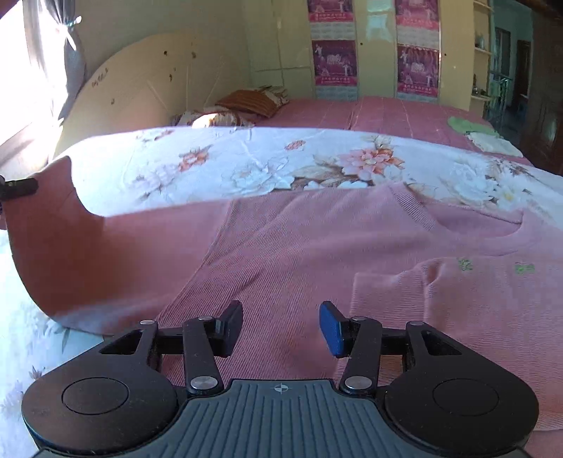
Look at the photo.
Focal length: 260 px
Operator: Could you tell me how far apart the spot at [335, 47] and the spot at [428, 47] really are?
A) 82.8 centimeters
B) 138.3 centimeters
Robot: A)
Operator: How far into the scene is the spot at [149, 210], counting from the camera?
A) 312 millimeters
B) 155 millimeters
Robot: A)
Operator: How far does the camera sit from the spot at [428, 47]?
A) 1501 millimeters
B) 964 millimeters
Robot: A)
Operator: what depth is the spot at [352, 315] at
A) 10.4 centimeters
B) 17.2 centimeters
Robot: B)
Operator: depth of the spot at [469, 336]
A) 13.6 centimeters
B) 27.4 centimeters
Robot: A)
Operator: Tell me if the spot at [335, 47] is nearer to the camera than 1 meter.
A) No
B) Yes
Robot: A)
